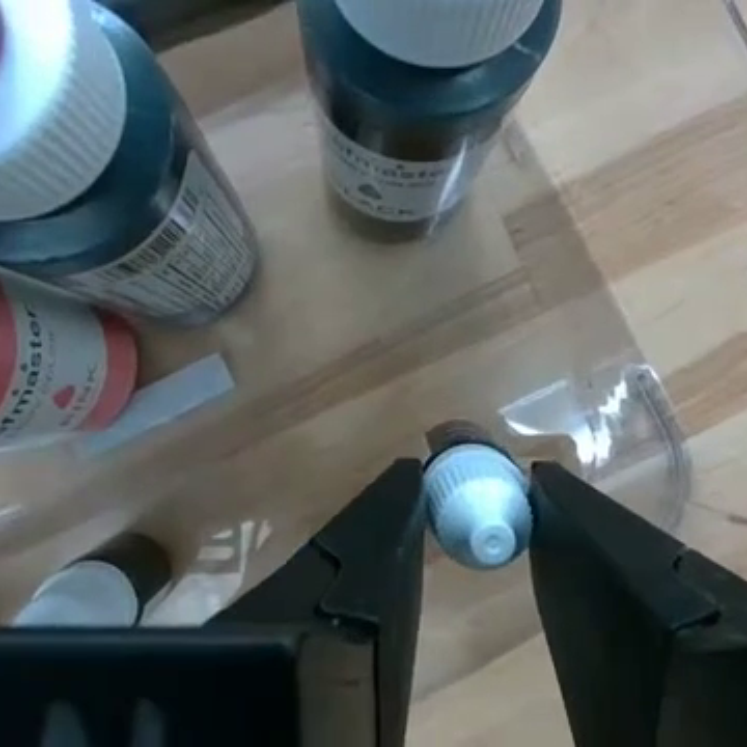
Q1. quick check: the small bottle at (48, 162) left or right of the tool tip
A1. left

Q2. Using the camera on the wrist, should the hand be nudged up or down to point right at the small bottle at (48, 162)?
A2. up

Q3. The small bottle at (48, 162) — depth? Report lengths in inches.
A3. 2.7

